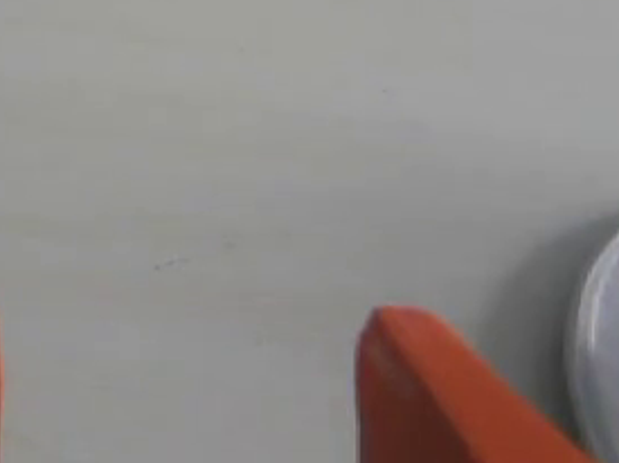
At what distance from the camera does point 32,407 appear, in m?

0.331 m

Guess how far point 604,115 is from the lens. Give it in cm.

49.3 cm

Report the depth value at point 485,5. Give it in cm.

55.4 cm

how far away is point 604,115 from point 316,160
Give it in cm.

13.6 cm

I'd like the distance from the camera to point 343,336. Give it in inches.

14.7 in

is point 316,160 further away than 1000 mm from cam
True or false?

False

